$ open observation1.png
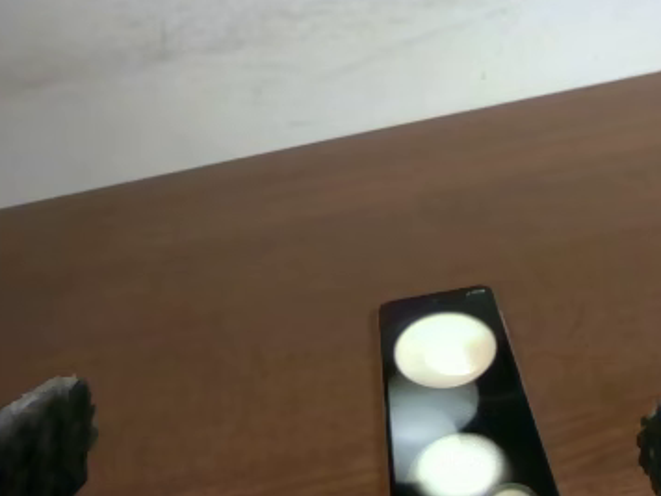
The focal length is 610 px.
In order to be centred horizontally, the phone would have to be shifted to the left.
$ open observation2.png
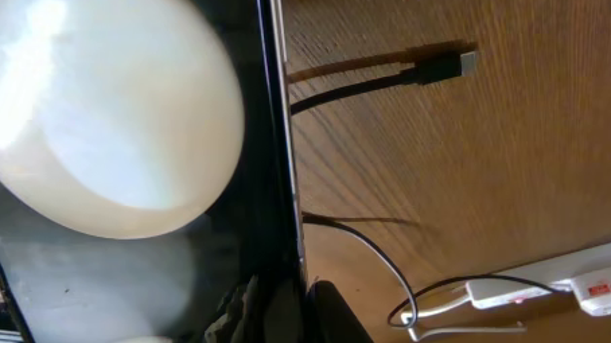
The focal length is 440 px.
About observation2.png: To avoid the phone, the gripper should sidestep right.
